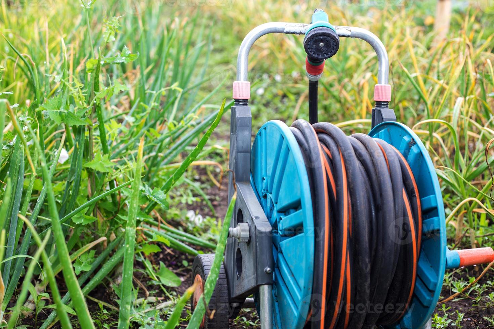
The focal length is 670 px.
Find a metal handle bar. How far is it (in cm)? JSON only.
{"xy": [301, 30], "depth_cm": 145.0}
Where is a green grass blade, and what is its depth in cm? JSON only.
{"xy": [189, 157], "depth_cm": 148.9}
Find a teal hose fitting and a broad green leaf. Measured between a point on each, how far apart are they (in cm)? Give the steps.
Teal hose fitting: at (320, 39), depth ≈ 138.4 cm
Broad green leaf: at (100, 163), depth ≈ 155.0 cm
Gap across the image ≈ 55.3 cm
Depth gap = 155.0 − 138.4 = 16.6 cm
Distance = √(gap across the image² + depth gap²) = √(55.3² + 16.6²) = 57.7 cm
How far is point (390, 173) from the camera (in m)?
1.267
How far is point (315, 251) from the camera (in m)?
1.196
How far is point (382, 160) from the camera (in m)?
1.265
